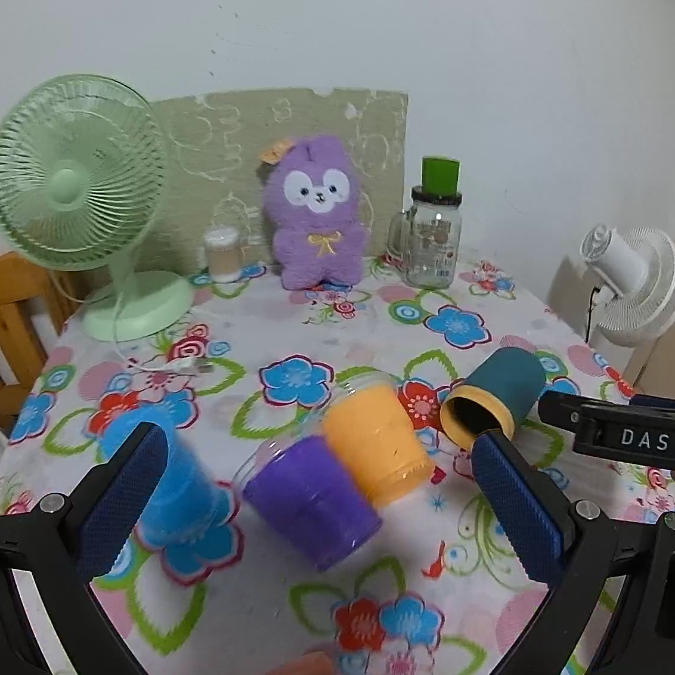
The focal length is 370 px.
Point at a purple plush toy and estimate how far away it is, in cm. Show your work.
Location: (312, 191)
Endpoints: (272, 220), (357, 207)
Apparent size = sqrt((357 - 272)^2 + (220 - 207)^2) = 86 px
Physical size: about 12.3 cm
Depth = focal length * physical size / apparent size = 370 * 12.3 / 86 = 52.9 cm
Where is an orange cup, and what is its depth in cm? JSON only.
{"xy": [365, 425], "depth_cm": 24.4}
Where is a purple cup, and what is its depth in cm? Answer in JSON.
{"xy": [299, 487], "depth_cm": 20.0}
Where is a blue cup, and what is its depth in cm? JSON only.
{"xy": [186, 503], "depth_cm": 21.7}
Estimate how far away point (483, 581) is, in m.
0.185
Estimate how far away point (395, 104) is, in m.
0.511
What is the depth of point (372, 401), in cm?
25.4
